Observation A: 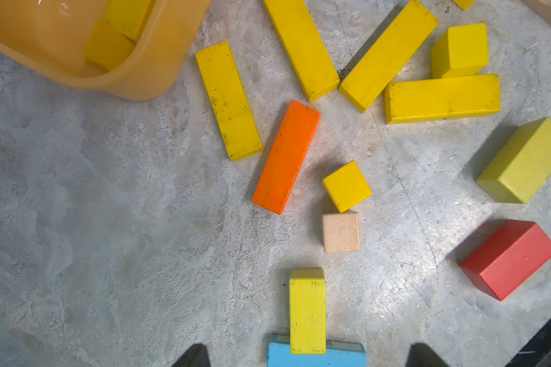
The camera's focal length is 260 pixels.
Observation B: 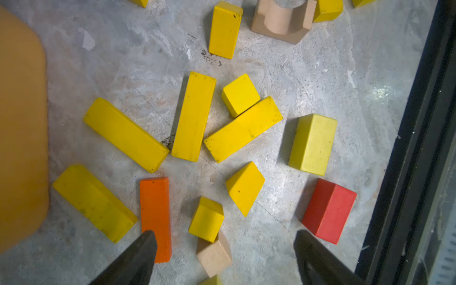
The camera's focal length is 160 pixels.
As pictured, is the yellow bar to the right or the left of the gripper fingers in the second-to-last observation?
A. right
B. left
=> A
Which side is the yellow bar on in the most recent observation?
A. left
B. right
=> A
